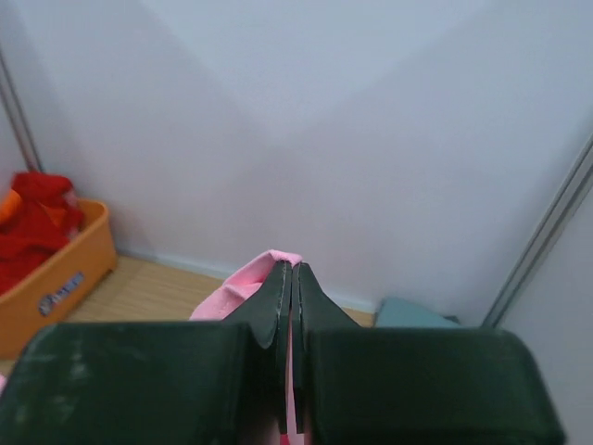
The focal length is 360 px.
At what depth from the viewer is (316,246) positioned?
880 millimetres

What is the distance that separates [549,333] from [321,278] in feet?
1.62

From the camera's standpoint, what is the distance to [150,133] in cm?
80.7

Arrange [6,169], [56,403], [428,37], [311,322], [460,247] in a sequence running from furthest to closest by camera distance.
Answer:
[6,169]
[460,247]
[428,37]
[311,322]
[56,403]

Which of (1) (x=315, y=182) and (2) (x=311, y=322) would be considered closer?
(2) (x=311, y=322)

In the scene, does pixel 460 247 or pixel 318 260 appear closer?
pixel 460 247

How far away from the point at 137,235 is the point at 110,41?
20.00 inches

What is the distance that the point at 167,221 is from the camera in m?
0.95

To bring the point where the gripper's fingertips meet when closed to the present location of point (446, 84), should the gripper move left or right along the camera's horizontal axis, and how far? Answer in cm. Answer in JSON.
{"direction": "right", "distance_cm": 25.4}

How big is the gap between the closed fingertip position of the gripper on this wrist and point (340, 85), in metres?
0.57

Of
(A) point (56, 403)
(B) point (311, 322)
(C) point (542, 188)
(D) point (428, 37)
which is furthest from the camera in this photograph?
(C) point (542, 188)

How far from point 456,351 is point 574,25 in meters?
0.69

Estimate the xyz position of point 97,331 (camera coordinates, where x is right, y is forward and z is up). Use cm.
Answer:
(-1.9, 3.4, -1.0)

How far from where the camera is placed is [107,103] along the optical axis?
30.97 inches

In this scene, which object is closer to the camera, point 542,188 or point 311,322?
point 311,322

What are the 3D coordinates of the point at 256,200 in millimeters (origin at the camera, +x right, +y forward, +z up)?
(-97, 846, 50)

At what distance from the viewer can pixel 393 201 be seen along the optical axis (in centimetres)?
76.4

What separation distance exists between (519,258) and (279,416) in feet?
2.77

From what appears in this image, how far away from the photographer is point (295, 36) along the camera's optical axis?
24.49 inches

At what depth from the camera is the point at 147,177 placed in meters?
0.88

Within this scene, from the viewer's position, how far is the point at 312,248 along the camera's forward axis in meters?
0.89

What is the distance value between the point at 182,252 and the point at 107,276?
193mm

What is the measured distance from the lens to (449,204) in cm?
73.9

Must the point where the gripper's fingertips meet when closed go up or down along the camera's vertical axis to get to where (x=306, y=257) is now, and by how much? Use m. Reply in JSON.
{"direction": "down", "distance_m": 0.070}

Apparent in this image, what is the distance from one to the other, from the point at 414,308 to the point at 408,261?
0.11m

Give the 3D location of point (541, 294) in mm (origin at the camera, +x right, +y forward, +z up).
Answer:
(488, 718, -145)

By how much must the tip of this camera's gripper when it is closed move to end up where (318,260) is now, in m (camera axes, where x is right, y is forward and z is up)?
(0.054, 0.757, -0.079)
